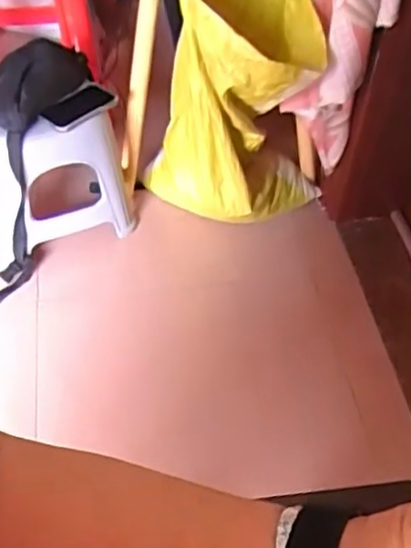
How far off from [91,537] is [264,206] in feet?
3.903

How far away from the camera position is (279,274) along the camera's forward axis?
147.7cm

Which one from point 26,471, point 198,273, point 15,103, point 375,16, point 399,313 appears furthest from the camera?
point 198,273

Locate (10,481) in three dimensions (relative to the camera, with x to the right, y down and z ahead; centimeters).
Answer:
(-9.7, 10.3, 32.0)

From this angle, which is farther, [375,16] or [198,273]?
[198,273]

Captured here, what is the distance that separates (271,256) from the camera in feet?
4.873

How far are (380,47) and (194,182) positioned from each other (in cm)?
49.7

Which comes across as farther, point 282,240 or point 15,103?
point 282,240

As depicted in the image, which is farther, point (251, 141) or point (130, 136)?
point (130, 136)

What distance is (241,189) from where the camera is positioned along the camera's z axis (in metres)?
1.376

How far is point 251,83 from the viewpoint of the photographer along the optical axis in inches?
42.31

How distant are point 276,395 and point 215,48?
77.9cm

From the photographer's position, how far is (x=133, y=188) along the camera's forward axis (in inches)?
60.29

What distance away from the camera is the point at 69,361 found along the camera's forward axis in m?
1.559

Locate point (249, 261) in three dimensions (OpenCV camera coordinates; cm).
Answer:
(10.3, -3.0, 148.8)

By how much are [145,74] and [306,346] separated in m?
0.699

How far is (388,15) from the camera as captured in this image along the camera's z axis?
3.542ft

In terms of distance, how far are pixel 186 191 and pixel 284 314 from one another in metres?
0.365

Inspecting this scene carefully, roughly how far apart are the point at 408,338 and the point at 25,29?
135.4cm

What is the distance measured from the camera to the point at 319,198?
5.192ft

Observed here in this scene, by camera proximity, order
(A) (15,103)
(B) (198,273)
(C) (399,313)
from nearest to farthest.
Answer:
(A) (15,103)
(C) (399,313)
(B) (198,273)

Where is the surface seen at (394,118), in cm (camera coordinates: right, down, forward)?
(39.9, -32.8, 133.9)

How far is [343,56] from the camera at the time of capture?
114.2 cm
